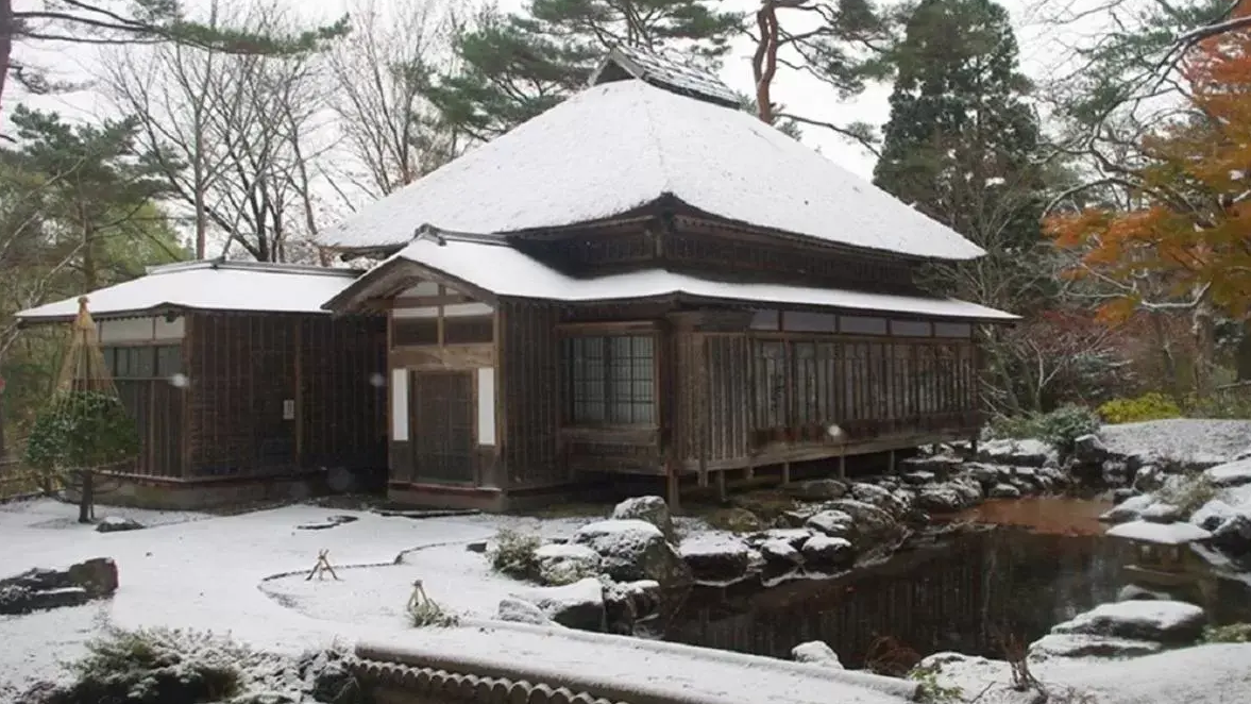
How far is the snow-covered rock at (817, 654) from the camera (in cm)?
791.2
